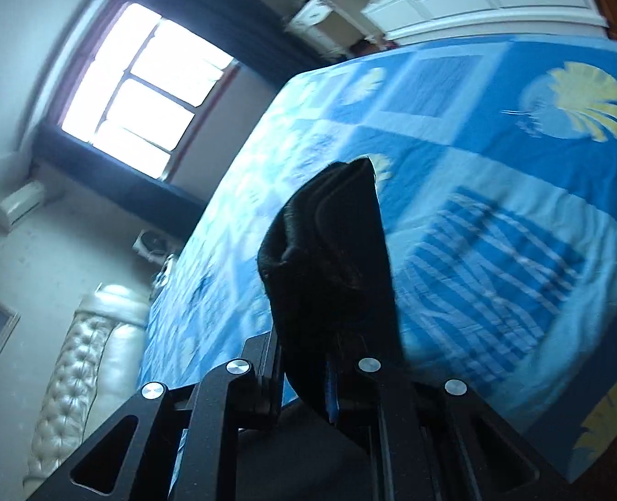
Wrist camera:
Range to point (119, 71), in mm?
2220 mm
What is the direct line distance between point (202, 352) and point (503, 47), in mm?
902 mm
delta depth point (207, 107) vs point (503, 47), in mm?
2426 mm
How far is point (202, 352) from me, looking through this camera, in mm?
673 mm
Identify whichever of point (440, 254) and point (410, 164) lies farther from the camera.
point (410, 164)
